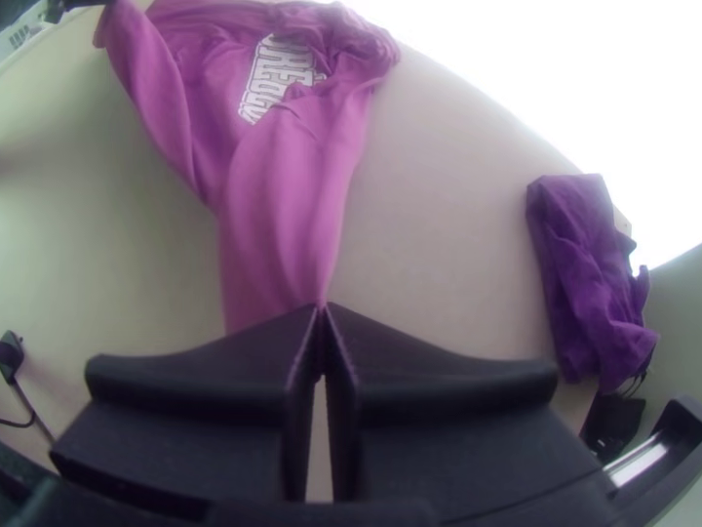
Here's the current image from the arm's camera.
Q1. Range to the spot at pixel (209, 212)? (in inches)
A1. 13.0 inches.

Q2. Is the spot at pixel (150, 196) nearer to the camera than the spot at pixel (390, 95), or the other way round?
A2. The spot at pixel (150, 196).

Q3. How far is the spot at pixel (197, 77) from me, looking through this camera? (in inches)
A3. 13.9 inches.

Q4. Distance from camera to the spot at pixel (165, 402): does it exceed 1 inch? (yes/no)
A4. Yes.

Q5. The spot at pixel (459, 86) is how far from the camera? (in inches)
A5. 18.1 inches.

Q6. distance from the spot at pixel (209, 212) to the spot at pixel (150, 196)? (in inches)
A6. 3.0 inches.

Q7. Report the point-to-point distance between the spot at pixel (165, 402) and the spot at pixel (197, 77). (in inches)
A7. 17.5 inches.

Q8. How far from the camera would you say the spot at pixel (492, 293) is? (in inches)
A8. 14.0 inches.

